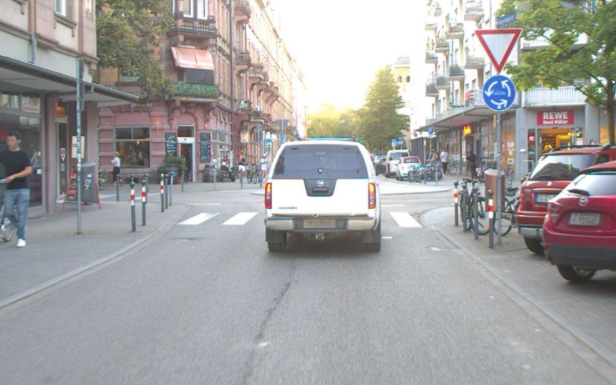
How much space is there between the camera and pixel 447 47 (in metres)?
65.4

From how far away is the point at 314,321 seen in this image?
822 cm

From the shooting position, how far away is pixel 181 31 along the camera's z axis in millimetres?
47960

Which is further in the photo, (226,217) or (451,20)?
(451,20)

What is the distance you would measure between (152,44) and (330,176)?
37.2m

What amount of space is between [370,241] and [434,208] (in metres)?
10.3

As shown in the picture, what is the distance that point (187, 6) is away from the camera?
54.4m

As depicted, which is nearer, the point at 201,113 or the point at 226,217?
the point at 226,217

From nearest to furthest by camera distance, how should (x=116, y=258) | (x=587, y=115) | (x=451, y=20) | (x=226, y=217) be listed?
1. (x=116, y=258)
2. (x=226, y=217)
3. (x=587, y=115)
4. (x=451, y=20)

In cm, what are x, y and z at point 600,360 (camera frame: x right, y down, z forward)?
(224, 123, 660)

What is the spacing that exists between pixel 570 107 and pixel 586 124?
114cm

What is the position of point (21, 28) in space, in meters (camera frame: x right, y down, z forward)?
(-6.79, -3.72, 21.13)

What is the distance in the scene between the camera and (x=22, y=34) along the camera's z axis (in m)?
21.1

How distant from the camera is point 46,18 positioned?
22.4 metres

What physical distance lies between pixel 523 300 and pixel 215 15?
4569 cm

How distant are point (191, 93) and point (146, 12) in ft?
16.0

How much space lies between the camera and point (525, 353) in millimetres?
6859

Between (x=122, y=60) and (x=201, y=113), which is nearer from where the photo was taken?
(x=122, y=60)

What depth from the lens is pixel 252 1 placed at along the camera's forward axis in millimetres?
76565

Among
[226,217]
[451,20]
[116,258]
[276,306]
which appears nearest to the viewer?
[276,306]

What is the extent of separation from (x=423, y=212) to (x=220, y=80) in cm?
3473

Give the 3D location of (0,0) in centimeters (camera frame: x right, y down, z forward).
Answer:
(-687, -411, 1993)

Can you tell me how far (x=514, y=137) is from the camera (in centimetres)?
4386
